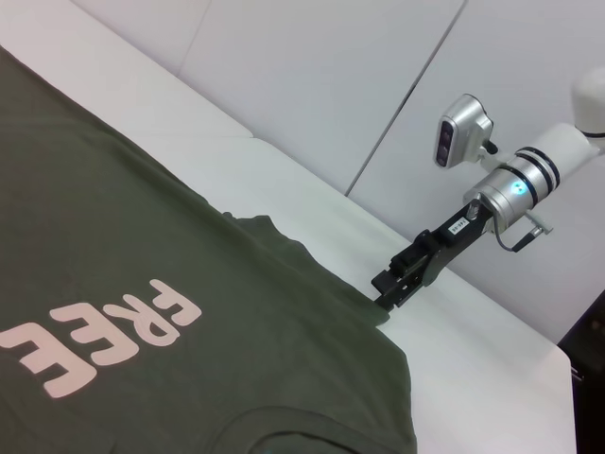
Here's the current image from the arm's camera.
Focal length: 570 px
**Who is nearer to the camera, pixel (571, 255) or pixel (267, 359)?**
pixel (267, 359)

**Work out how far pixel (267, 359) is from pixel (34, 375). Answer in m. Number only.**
0.16

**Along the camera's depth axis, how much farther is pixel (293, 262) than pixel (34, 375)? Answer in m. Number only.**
0.27

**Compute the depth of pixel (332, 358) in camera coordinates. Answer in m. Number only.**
0.46

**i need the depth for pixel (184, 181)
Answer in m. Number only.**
0.63

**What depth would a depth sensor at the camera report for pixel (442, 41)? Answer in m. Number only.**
0.83

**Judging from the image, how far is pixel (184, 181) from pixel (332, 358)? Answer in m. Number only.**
0.28

